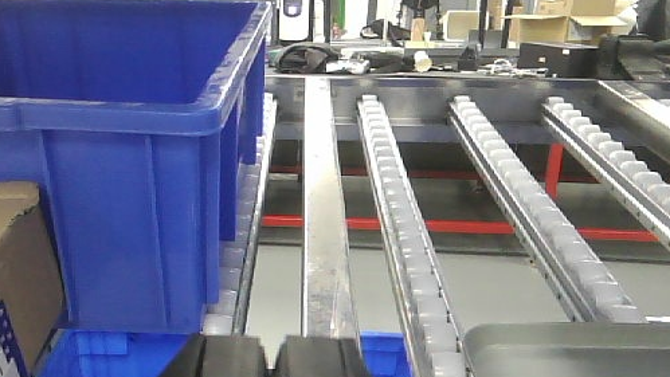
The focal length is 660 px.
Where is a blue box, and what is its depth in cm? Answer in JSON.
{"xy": [163, 141], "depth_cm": 39.8}
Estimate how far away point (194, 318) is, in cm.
46.5
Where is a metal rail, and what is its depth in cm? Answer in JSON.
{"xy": [584, 285], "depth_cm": 54.5}
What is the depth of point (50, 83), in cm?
80.3
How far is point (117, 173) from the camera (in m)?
0.411
